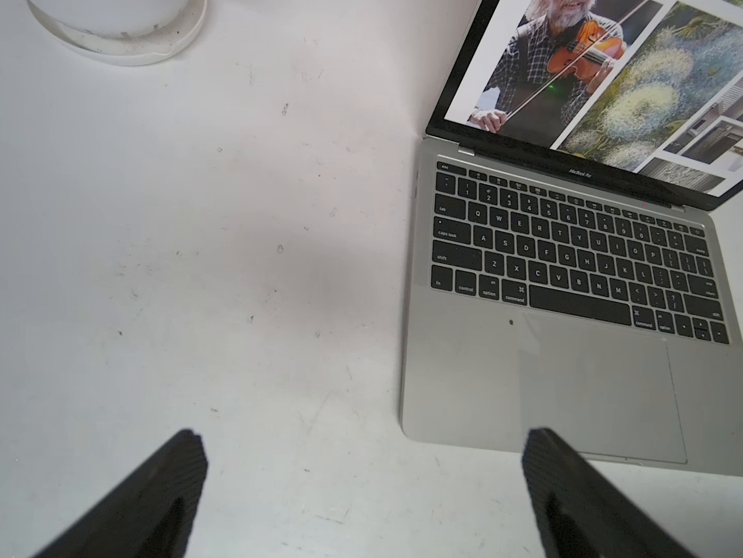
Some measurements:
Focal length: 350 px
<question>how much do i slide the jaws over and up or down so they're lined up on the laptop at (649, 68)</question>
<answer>right by 0.199 meters and up by 0.082 meters</answer>
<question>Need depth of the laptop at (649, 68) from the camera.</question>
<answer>about 0.243 meters</answer>
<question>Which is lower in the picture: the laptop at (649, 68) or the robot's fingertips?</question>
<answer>the robot's fingertips</answer>
